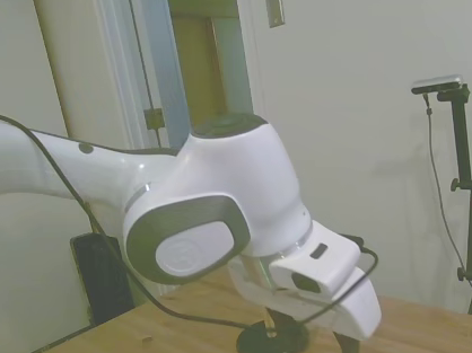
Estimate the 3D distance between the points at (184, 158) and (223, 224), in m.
0.070
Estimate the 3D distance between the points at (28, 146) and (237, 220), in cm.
20.9
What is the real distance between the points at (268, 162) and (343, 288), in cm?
14.7
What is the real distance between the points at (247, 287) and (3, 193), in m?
0.282
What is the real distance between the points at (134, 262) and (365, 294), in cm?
22.7
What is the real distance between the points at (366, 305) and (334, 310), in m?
0.036
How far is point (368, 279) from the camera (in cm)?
46.3
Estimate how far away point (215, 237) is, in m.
0.398
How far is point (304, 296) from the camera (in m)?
0.498
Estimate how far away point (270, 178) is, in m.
0.411
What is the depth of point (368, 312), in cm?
46.1
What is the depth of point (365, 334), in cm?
46.5
